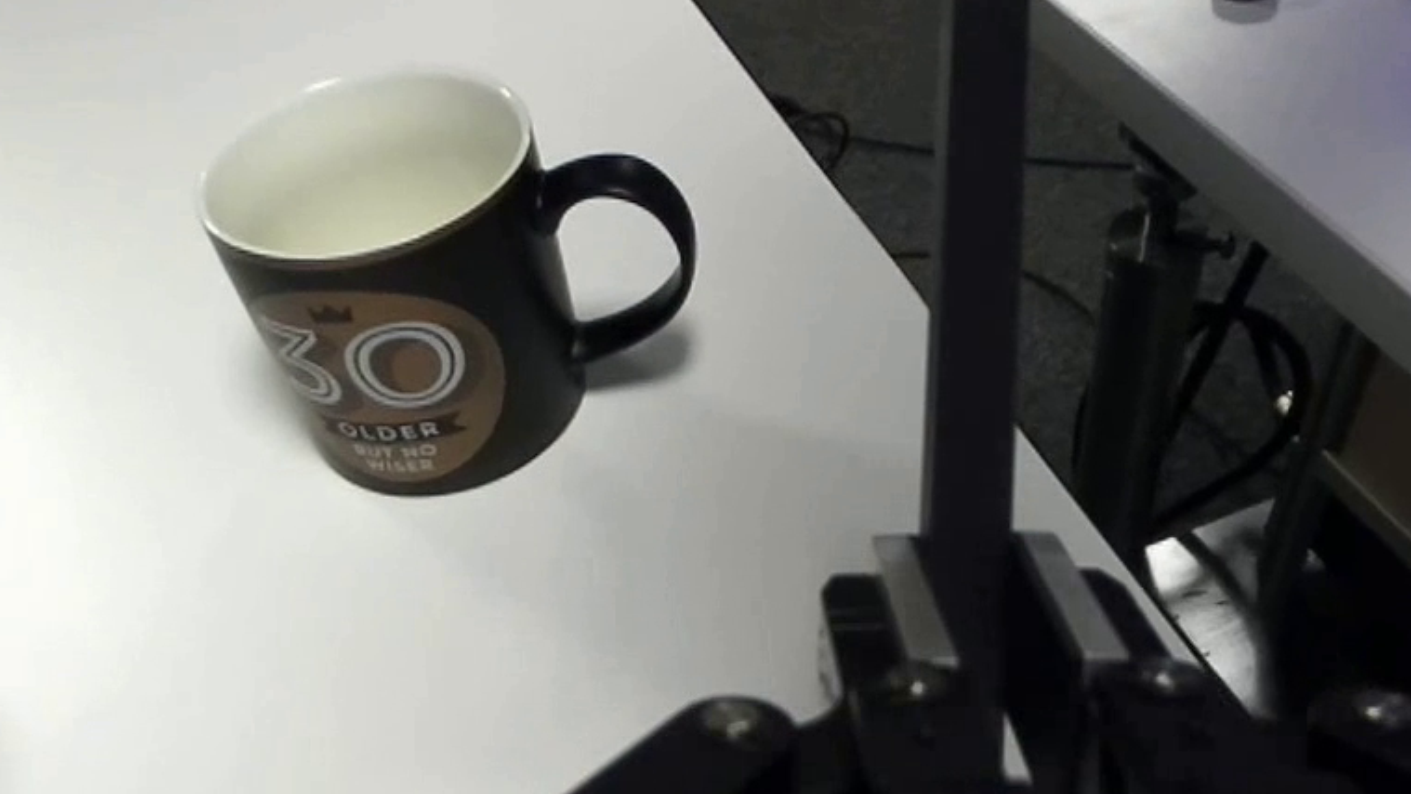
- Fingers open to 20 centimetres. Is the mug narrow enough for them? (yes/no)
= Yes
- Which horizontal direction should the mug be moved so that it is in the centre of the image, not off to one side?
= right
